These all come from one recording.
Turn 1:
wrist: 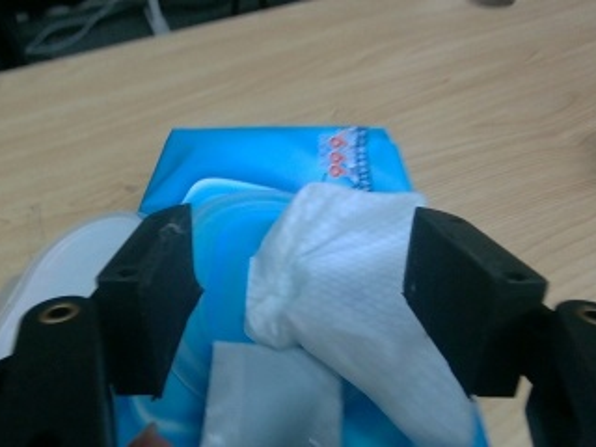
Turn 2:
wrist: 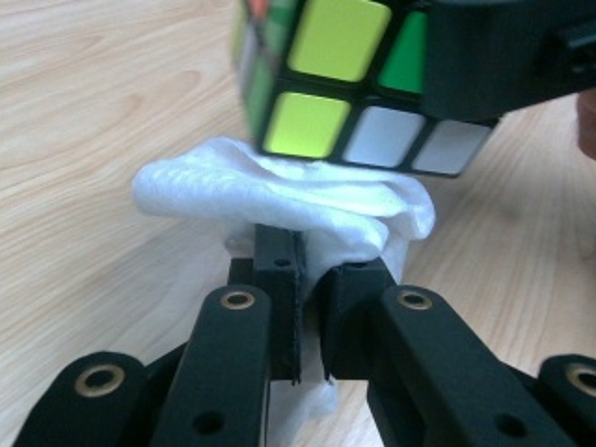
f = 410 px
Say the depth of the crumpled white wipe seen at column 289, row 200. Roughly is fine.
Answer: 9 cm
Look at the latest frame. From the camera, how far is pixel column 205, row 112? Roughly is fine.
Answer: 21 cm
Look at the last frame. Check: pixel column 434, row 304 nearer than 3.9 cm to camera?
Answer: No
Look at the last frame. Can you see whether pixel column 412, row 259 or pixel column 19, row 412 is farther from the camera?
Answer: Pixel column 412, row 259
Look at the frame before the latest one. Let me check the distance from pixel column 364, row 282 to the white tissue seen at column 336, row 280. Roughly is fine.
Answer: 1 cm
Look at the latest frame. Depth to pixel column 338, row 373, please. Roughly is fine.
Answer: 8 cm
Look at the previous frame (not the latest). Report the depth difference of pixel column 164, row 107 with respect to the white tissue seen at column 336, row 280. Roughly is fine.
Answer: 18 cm
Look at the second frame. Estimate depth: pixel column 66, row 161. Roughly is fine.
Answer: 17 cm
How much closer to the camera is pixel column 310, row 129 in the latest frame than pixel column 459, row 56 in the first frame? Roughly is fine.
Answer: 28 cm
